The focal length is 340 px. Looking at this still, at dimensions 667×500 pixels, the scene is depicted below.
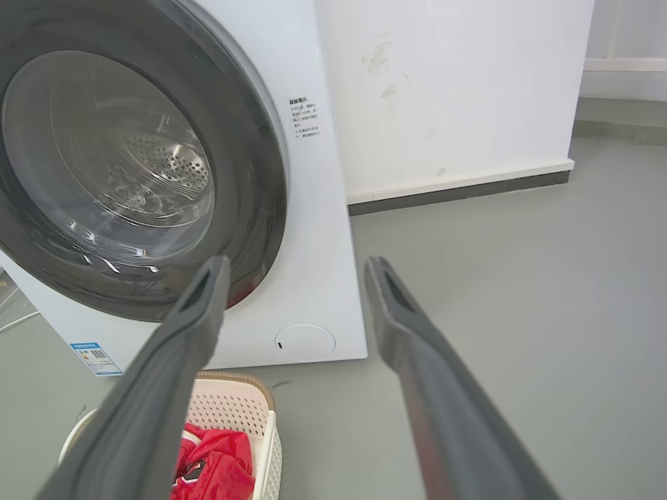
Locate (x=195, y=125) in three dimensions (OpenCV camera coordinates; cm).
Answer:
(-15.8, -14.3, 37.4)

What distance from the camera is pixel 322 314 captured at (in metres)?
0.608

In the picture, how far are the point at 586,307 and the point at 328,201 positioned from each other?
0.612m

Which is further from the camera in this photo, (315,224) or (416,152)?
(416,152)

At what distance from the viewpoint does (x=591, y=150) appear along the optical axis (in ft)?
4.148

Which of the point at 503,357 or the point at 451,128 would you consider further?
the point at 451,128

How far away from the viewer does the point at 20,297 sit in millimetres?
1080

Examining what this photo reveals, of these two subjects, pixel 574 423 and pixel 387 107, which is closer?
pixel 574 423

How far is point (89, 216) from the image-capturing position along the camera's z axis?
52.4cm

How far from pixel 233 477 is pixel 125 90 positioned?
0.564m

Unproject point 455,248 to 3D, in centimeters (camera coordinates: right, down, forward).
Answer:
(32.0, -0.4, 95.8)

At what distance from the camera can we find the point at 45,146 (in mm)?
444

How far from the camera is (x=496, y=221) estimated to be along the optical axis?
40.33 inches

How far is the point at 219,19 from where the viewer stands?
13.59 inches

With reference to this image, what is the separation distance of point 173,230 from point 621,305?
872 mm

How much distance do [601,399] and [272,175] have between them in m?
0.638

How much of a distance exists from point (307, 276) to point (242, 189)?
20.2 centimetres

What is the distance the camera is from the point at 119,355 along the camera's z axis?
2.199ft

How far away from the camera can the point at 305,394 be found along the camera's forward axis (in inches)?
26.35

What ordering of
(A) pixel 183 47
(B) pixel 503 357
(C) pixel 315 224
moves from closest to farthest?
(A) pixel 183 47 < (C) pixel 315 224 < (B) pixel 503 357

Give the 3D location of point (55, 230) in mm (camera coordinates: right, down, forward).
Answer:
(-433, -30, 480)

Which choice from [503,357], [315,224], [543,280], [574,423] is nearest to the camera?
[315,224]

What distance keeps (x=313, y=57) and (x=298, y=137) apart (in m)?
0.089
